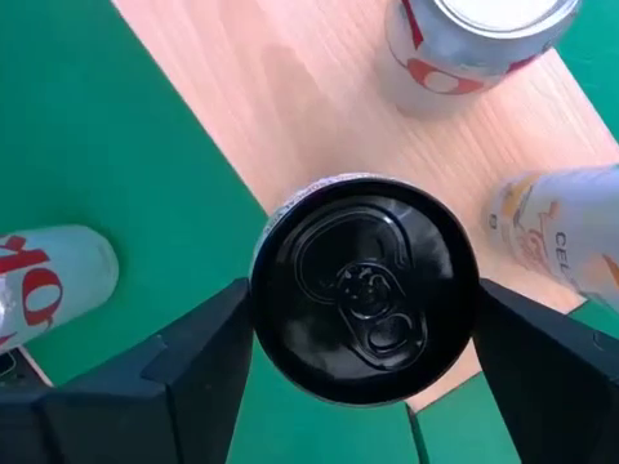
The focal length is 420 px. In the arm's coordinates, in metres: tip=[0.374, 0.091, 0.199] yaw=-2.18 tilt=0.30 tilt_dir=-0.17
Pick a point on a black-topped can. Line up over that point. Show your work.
Black-topped can: at (365, 290)
Going straight down, the gripper lands at: (375, 304)
Offset right in the picture ≈ -0.003 m
Offset up in the picture ≈ 0.005 m
Picture right, in the arm's axes = (cos(yaw), sin(yaw)) = (cos(-2.18), sin(-2.18)) = (-0.572, -0.820)
Picture up, in the arm's axes = (-sin(yaw), cos(yaw)) = (0.820, -0.572)
Move = offset right × picture right + offset up × picture up = -0.003 × (-0.572, -0.820) + 0.005 × (0.820, -0.572) = (0.006, 0.000) m
Target = tip + move = (0.374, 0.091) + (0.006, 0.000) = (0.380, 0.091) m
Length of the move = √(0.006² + 0.000²) = 0.006 m
Lined up to begin with (within 0.02 m)? 0.006 < 0.02, so yes
